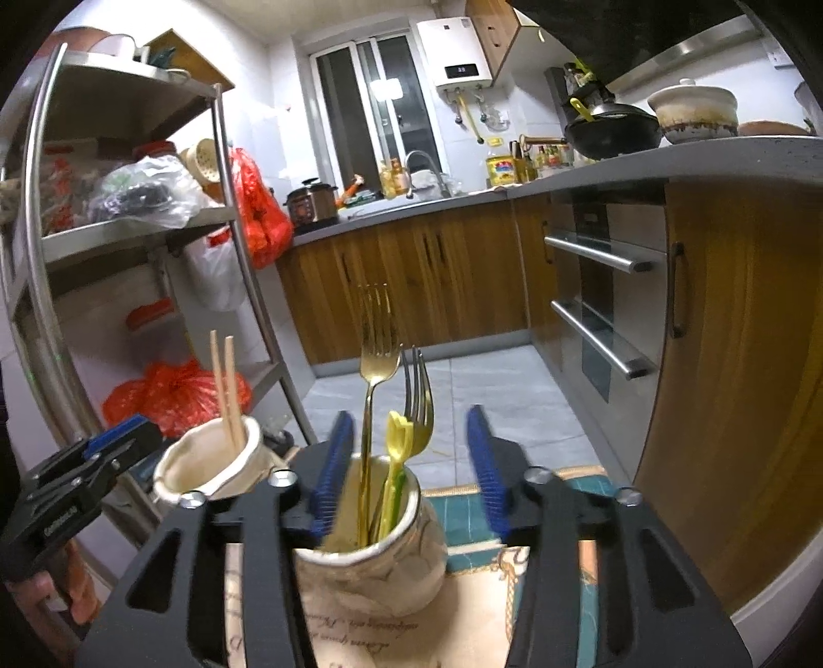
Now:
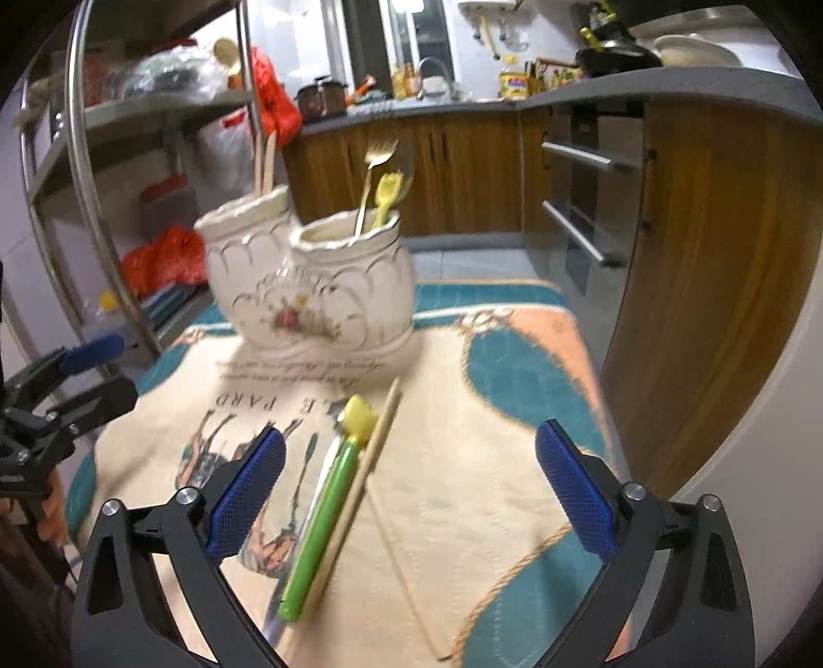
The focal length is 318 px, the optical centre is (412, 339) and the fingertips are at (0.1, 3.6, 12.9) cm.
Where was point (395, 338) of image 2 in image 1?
[426, 600]
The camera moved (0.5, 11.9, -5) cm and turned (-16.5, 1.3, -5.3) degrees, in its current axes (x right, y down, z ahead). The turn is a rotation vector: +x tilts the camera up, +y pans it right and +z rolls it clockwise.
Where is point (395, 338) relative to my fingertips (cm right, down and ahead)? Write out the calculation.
In image 1: (426, 600)
Lens distortion: too large to triangulate
Depth ≈ 24.5 cm
Right of the camera = (x − centre x) × depth ÷ focal length = (395 − 412) × 24.5 ÷ 318 = -1.3 cm
Down from the camera = (y − centre y) × depth ÷ focal length = (338 − 339) × 24.5 ÷ 318 = -0.1 cm
Offset = (right, down, depth) − fingertips = (-1.3, -0.1, 24.5) − (0.1, 3.6, 12.9) = (-1.4, -3.7, 11.6) cm
If I closed now, would that point be between the fingertips? no
